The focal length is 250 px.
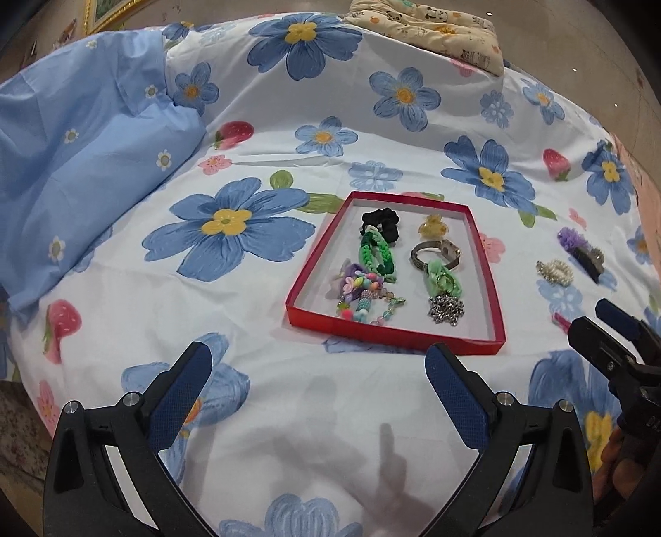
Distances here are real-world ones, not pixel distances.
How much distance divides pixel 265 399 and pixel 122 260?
0.34 m

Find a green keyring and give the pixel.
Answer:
[443,289]

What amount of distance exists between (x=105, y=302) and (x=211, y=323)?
178 millimetres

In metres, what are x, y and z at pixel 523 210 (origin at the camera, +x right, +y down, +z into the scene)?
(0.464, -0.140, 0.427)

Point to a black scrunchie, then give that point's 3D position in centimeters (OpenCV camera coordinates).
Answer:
[381,223], at (9.5, -7.3, 37.4)

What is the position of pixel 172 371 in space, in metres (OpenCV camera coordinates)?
(-0.054, 0.037, 0.078)

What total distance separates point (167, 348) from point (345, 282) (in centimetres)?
19.8

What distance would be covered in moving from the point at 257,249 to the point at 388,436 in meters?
0.28

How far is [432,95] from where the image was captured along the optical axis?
0.47 metres

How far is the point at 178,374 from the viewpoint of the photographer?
0.252ft

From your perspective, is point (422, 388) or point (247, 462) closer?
point (247, 462)

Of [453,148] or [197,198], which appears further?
[453,148]

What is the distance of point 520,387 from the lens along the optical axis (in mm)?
144

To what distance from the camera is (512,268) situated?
29.5cm

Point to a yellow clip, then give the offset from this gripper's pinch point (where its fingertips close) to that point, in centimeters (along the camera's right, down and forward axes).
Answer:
[431, 226], offset (16.8, -10.1, 21.7)

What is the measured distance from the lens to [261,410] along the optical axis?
0.14 meters

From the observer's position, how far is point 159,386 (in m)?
0.07

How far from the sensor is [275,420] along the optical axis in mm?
137

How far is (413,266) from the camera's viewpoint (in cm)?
31.2

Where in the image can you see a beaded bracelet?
(364, 299)

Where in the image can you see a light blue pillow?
(78,173)

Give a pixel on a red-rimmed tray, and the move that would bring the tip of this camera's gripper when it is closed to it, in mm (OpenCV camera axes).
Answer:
(396,333), offset (67, 18, 76)

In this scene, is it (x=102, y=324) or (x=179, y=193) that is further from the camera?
(x=179, y=193)
